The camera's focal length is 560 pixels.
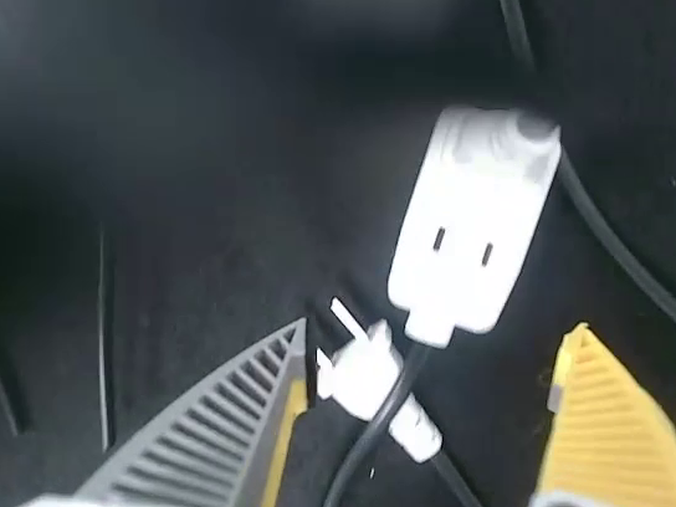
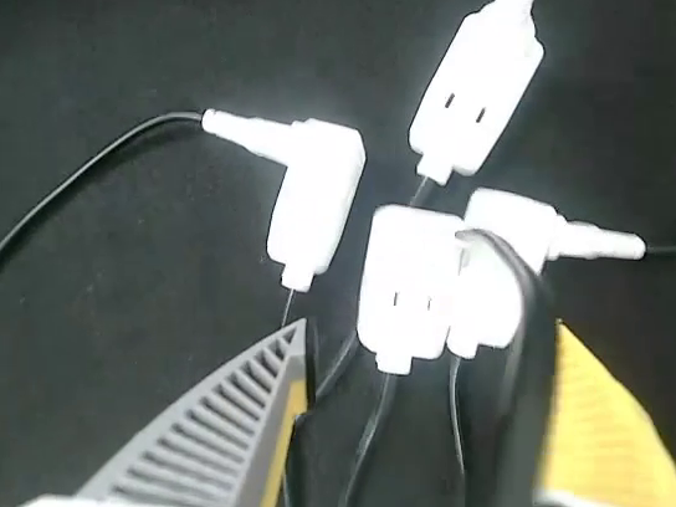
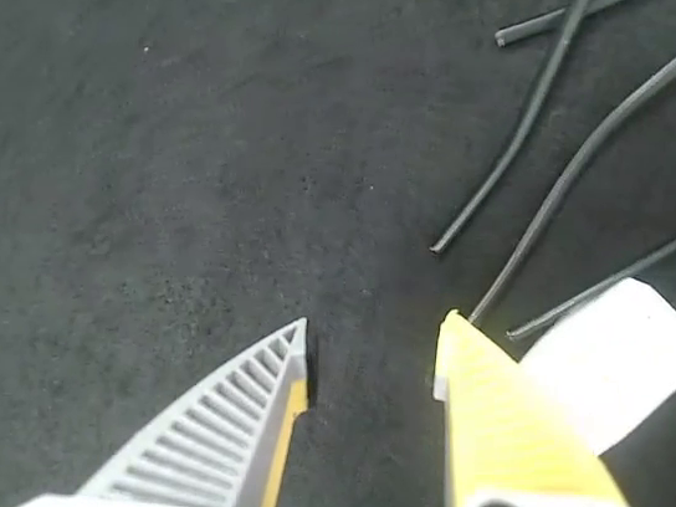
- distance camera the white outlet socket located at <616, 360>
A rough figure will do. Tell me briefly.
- It's roughly 0.16m from the lens.
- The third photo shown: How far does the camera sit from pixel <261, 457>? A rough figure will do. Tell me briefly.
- I'd say 0.09m.
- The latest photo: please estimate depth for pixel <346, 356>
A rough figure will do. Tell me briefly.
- The camera is 0.17m from pixel <346, 356>.
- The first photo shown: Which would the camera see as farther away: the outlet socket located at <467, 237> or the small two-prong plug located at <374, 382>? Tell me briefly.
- The more distant is the small two-prong plug.
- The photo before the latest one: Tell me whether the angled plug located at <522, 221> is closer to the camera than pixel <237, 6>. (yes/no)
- yes
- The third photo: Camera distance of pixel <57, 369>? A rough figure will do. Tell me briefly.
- It's roughly 0.18m from the lens.
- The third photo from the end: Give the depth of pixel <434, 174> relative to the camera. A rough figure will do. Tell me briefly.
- About 0.13m.
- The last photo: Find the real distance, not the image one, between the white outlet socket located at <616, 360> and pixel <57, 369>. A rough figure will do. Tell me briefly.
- Straight line: 0.17m.
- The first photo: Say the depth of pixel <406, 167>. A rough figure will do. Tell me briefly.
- I'd say 0.15m.
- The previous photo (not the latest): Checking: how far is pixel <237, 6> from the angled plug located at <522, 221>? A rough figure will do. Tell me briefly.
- About 0.13m, straight-line.
